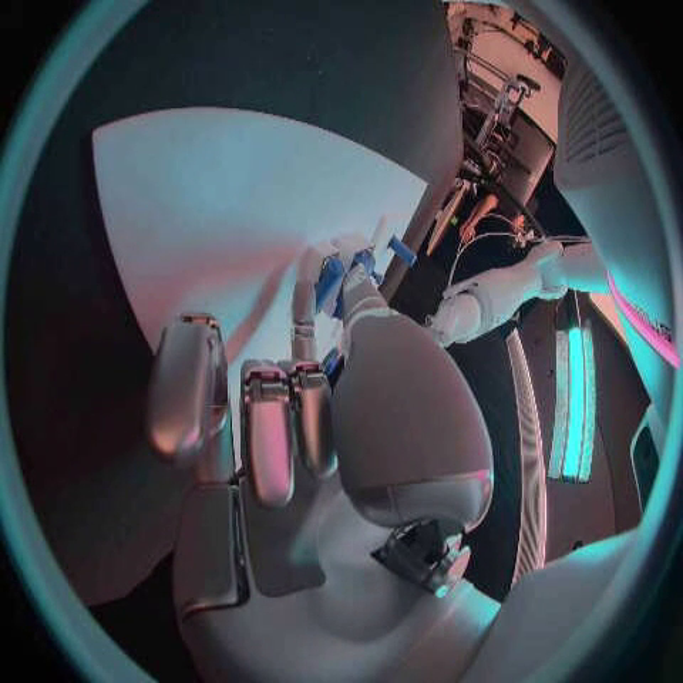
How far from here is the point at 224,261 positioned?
0.081 meters

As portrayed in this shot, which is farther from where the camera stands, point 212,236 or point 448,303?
point 448,303

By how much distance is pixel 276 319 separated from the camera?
14.9 centimetres

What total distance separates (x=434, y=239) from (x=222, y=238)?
1981 millimetres

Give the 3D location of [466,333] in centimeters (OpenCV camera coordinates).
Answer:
(28.3, -1.3, 36.6)

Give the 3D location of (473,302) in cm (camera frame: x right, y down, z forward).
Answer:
(29.8, -6.8, 35.5)

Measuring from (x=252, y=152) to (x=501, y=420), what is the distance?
7.230 feet

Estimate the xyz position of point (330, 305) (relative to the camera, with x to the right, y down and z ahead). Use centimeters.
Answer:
(-0.6, -2.8, 18.1)

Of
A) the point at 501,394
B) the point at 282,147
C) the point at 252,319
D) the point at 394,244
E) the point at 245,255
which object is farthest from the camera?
the point at 501,394

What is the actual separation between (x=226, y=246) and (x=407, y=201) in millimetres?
261

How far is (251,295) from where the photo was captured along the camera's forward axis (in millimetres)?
110

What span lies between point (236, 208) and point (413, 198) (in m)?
0.279

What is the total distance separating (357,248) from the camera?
0.154 meters

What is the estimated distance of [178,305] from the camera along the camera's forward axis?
0.070 metres

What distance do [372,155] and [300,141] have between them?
0.073 metres

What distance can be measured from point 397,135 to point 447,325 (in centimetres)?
32.1

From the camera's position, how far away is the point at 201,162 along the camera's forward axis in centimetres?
4.7

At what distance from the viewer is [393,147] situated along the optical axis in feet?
0.434

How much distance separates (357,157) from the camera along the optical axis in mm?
110

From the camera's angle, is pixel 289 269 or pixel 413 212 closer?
pixel 289 269

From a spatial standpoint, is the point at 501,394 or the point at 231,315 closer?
the point at 231,315

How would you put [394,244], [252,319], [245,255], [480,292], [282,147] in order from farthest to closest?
1. [480,292]
2. [394,244]
3. [252,319]
4. [245,255]
5. [282,147]

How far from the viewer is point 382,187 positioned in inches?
6.28
